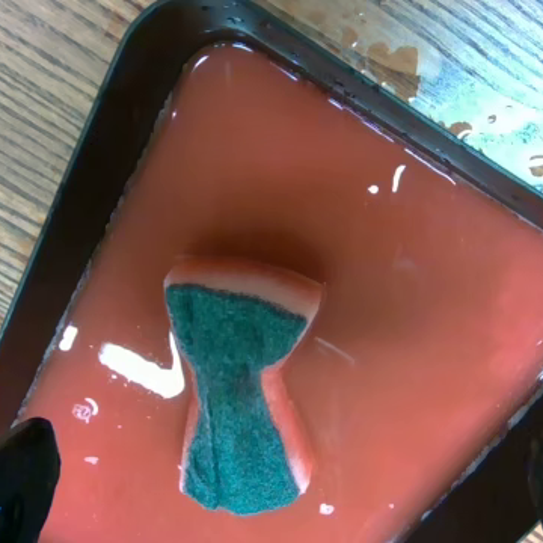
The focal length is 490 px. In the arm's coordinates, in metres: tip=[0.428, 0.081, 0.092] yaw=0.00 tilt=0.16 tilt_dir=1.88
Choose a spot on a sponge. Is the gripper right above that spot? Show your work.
Sponge: pixel (242, 303)
Where the gripper would land: (303, 313)
Offset right in the picture ≈ -0.020 m
Offset up in the picture ≈ 0.003 m
Picture right, in the arm's axes = (cos(yaw), sin(yaw)) = (cos(0.00), sin(0.00)) = (1.000, 0.000)
Picture up, in the arm's axes = (-sin(yaw), cos(yaw)) = (0.000, 1.000)
Move = offset right × picture right + offset up × picture up = -0.020 × (1.000, 0.000) + 0.003 × (0.000, 1.000) = (-0.020, 0.003) m
Target = tip + move = (0.428, 0.081) + (-0.020, 0.003) = (0.408, 0.084) m
Distance to move = √((-0.020)² + 0.003²) = 0.02022 m
Lined up (within 0.02 m)? 0.02022 ≥ 0.02, so no
